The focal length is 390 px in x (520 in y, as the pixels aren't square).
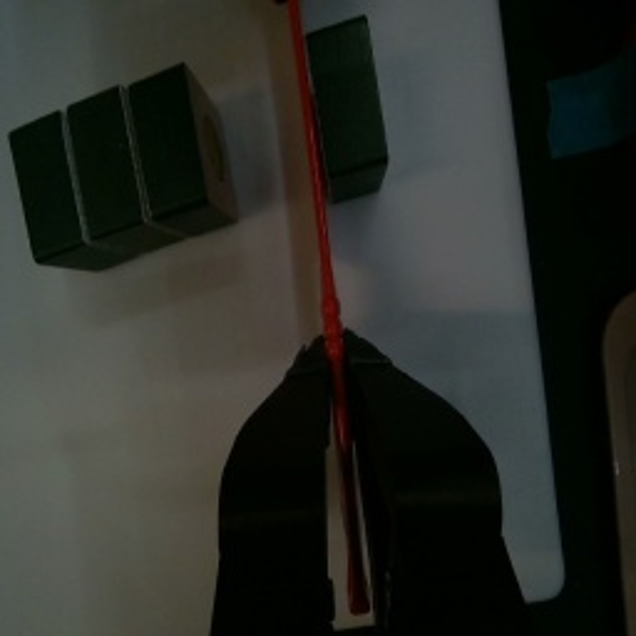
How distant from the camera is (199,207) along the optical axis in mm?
132

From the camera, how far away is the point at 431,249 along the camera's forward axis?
6.41 inches

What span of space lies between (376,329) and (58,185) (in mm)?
126

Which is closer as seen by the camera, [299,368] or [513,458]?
[299,368]

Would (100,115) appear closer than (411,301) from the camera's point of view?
Yes

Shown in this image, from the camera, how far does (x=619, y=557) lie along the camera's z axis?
0.506 ft

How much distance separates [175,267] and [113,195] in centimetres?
4.3

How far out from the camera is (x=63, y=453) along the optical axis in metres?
0.179

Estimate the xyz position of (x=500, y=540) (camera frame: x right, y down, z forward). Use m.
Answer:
(0.033, 0.031, 0.071)

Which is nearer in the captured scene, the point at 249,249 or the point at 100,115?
the point at 100,115

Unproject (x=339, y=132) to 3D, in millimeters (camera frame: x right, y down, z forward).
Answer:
(6, -45, 125)

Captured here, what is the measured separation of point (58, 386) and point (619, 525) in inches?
9.64

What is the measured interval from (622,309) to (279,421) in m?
0.145

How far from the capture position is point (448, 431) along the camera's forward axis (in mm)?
80

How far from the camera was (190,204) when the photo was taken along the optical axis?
0.130 meters

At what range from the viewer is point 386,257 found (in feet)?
0.539

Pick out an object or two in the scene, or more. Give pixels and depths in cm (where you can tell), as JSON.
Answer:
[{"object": "knife", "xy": [314, 177]}, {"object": "single block", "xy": [344, 108], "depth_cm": 12.5}]

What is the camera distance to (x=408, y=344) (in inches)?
6.48
